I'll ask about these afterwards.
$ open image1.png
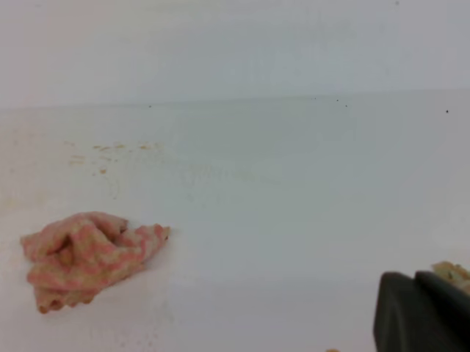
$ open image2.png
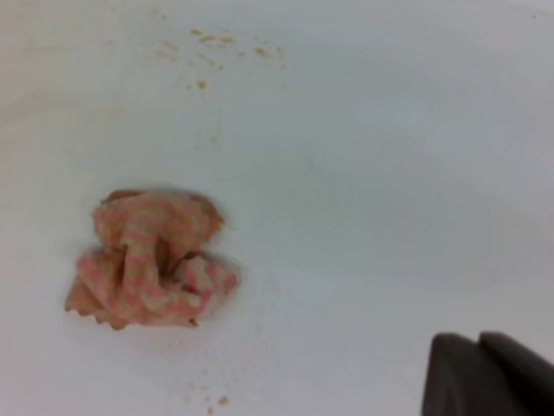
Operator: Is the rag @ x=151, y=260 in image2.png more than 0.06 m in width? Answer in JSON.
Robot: {"result": true}
